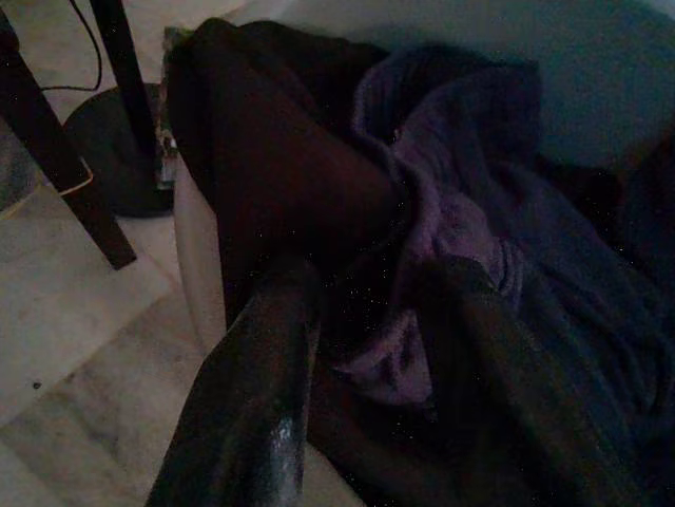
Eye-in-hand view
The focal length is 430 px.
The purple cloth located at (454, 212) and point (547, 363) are 8 centimeters apart.
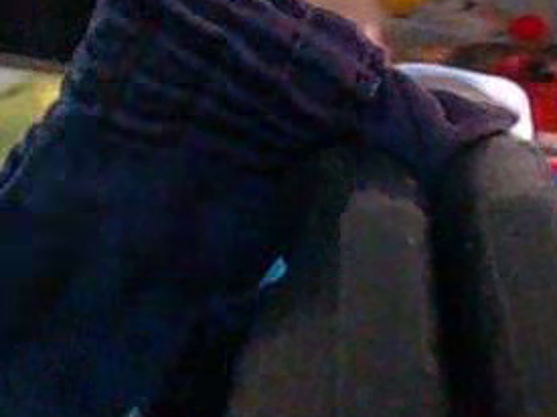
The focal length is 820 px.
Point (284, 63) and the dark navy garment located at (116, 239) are 3 centimeters apart.
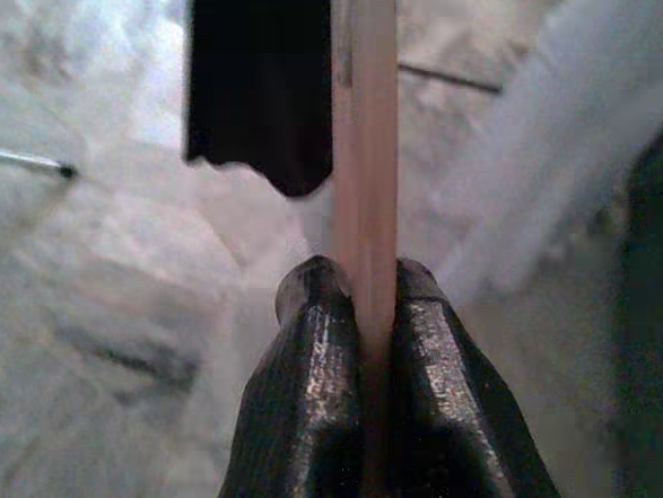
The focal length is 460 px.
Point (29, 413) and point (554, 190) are 84 centimeters apart.
